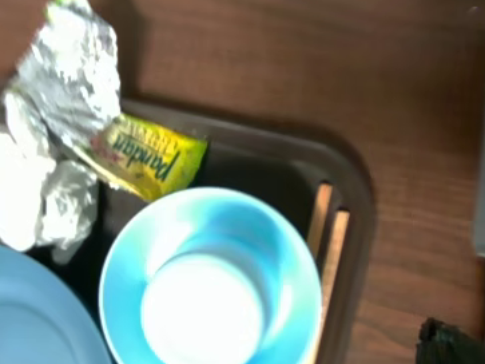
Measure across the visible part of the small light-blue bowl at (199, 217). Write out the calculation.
True size ≈ 12.0 cm
Opposite edges: (99, 301), (319, 301)
Size in the image = 319 - 99 = 220 px
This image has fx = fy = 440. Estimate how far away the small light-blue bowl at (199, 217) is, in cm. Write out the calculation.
Depth = focal length × true size / size in the image = 440 × 12.0 / 220 = 24.0 cm
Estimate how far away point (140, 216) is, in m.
0.24
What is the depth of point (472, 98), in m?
0.27
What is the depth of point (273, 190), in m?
0.28
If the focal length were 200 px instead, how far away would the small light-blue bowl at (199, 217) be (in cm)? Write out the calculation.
Depth = focal length × true size / size in the image = 200 × 12.0 / 220 = 10.9 cm
